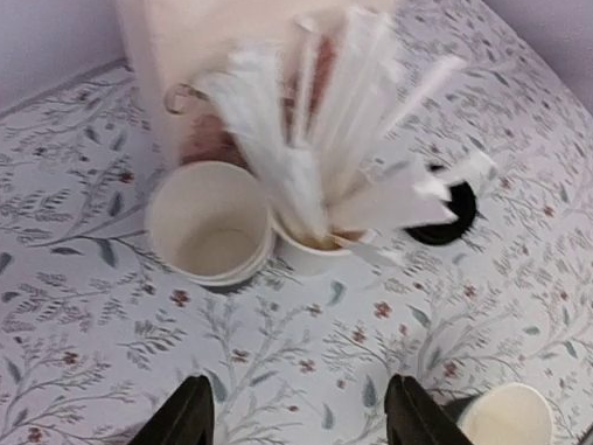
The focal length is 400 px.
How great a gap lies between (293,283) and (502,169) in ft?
1.032

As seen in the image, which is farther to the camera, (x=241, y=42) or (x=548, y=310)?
(x=548, y=310)

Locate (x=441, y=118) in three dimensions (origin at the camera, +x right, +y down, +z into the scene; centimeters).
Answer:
(19.5, -13.7, 49.7)

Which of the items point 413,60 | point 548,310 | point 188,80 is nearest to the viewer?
point 188,80

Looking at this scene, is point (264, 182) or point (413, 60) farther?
point (413, 60)

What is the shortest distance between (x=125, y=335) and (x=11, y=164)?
0.862 feet

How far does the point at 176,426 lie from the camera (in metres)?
0.071

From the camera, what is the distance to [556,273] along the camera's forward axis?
0.422 meters

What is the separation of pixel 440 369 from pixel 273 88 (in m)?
0.314

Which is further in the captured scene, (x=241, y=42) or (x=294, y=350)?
(x=294, y=350)

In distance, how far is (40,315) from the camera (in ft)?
1.112

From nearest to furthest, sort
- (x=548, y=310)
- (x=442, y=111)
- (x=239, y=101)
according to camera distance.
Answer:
1. (x=239, y=101)
2. (x=548, y=310)
3. (x=442, y=111)

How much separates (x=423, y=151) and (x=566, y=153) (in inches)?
10.22

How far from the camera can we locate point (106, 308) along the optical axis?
1.160ft

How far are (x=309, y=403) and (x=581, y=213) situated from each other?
0.445m

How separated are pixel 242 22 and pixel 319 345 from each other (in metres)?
0.284

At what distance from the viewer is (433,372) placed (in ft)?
1.193

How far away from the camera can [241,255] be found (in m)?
0.373

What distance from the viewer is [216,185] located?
0.303m

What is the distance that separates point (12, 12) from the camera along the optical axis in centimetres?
33.7

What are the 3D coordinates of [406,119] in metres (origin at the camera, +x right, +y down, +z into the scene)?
(0.143, -0.131, 0.488)

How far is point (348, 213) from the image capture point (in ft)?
0.929

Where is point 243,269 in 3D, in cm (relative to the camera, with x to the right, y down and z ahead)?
(-3.6, 3.1, 26.5)
